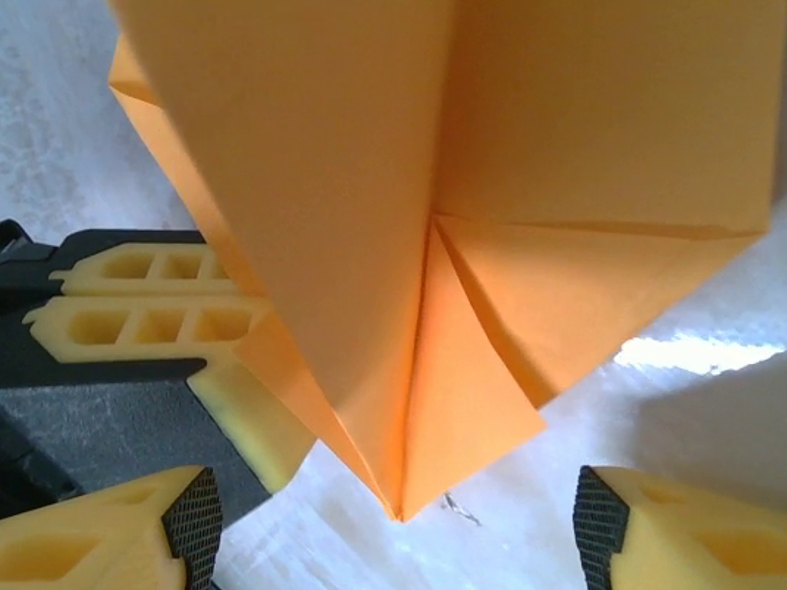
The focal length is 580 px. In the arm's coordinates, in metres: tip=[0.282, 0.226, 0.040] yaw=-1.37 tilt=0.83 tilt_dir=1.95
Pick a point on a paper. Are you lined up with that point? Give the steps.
Paper: at (474, 141)
Going straight down, the gripper lands at: (489, 421)
Offset right in the image ≈ -0.014 m
Offset up in the image ≈ 0.049 m
Image right, in the arm's axes = (cos(yaw), sin(yaw)) = (cos(-1.37), sin(-1.37)) = (0.199, -0.980)
Image up, in the arm's axes = (-sin(yaw), cos(yaw)) = (0.980, 0.199)
Move = offset right · image right + offset up · image up = -0.014 · (0.199, -0.980) + 0.049 · (0.980, 0.199) = (0.045, 0.023) m
Target = tip + move = (0.282, 0.226) + (0.045, 0.023) = (0.327, 0.249) m
Length of the move = √(0.045² + 0.023²) = 0.051 m
Lined up (within 0.02 m)? 0.051 ≥ 0.02, so no
